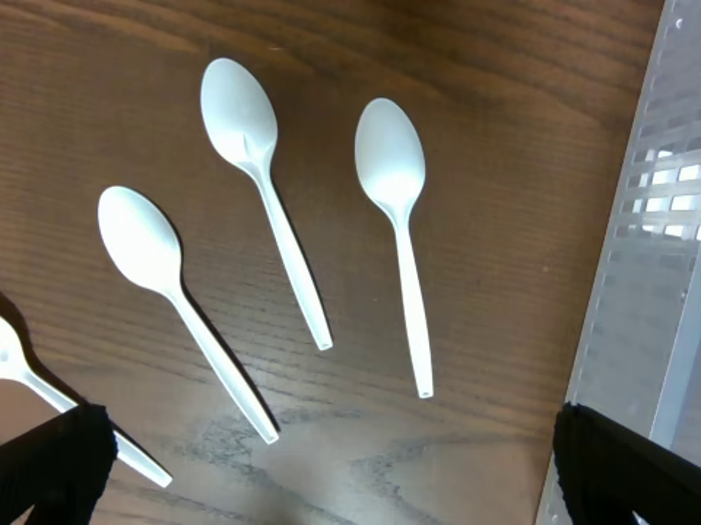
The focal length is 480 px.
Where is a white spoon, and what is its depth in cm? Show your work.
Position in the image: (138, 232)
Edge pixels: (106, 189), (273, 440)
Size in the image = √((273 − 106)² + (440 − 189)²) = 301 px
Real size ≈ 17.0 cm
Distance = focal length × real size / size in the image = 480 × 17.0 / 301 = 27.1 cm
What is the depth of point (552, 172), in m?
0.266
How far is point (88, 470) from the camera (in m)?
0.088
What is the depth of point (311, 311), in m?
0.268
